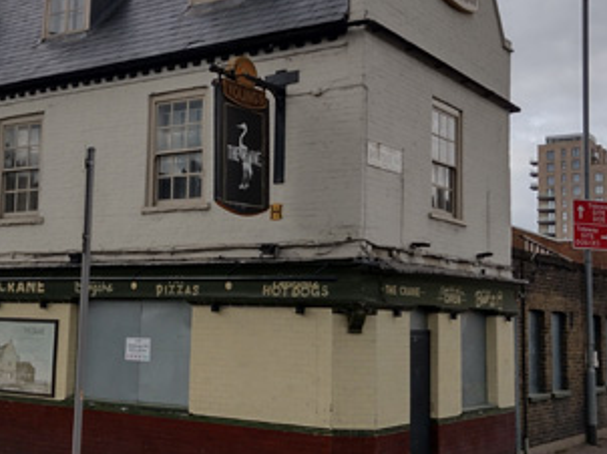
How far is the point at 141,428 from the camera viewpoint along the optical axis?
1338 centimetres

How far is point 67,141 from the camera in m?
14.9

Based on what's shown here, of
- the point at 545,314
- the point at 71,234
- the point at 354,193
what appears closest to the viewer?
the point at 354,193

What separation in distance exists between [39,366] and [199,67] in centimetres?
591

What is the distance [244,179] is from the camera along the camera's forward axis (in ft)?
38.9

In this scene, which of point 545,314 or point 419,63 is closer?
point 419,63

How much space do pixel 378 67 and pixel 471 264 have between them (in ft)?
13.8

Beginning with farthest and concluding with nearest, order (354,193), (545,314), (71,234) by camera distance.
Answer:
(545,314) > (71,234) > (354,193)

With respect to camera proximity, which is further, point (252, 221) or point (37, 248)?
point (37, 248)

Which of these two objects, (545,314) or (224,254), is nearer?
(224,254)

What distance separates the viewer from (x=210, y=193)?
1322 centimetres

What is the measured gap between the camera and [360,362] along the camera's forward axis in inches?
469

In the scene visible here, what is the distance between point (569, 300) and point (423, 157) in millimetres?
7962

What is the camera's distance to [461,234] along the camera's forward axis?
14.9 meters

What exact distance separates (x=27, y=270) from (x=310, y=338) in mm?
5779

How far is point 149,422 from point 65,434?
189 cm

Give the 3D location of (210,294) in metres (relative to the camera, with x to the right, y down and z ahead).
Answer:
(-1.40, 1.00, 12.75)

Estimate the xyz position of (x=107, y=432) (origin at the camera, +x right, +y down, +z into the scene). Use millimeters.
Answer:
(-3164, 3316, 13725)

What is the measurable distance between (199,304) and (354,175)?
122 inches

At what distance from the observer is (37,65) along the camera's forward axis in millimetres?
15748

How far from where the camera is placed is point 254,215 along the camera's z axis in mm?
12597

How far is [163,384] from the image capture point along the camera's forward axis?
13.4 meters

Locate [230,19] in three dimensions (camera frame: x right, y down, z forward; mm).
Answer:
(-1193, -3372, 13783)
